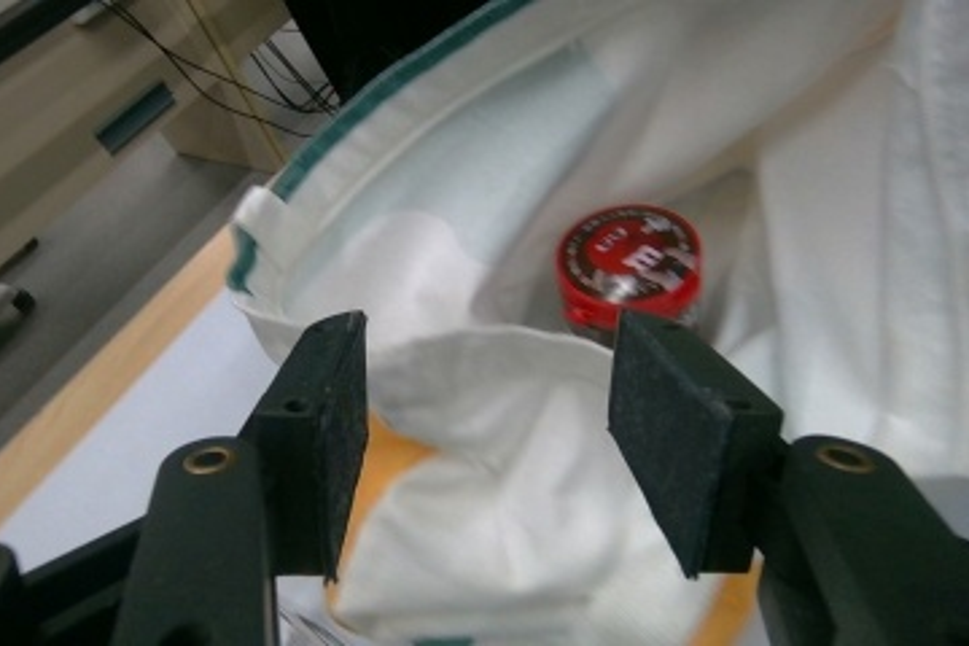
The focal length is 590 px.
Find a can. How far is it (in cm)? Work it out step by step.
Pixel: (625, 262)
Edge pixels: (560, 289), (701, 253)
Span in the image = √((701 − 560)² + (289 − 253)²) = 146 px
Physical span ≈ 6.2 cm
Depth = focal length × physical span ÷ span in the image = 590 × 6.2 ÷ 146 = 25.1 cm
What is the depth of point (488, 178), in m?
0.269
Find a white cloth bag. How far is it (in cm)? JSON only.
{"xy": [857, 168], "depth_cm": 29.5}
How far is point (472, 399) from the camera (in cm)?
19.9
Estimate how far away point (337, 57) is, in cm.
137.9
